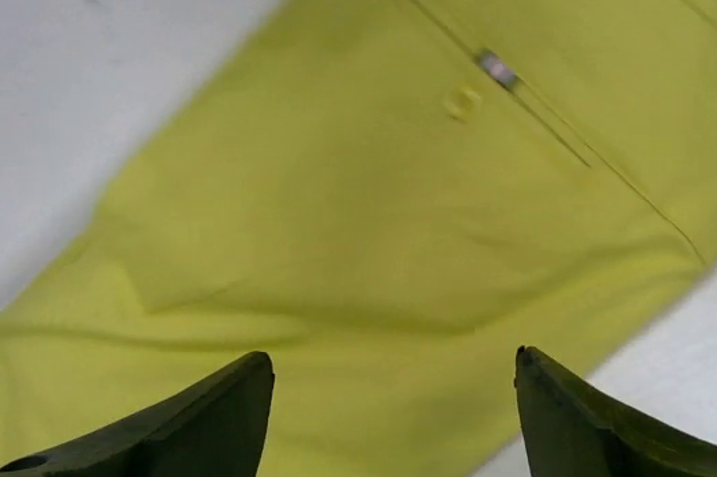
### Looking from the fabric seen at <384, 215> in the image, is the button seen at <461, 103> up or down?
up

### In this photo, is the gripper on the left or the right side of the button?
left

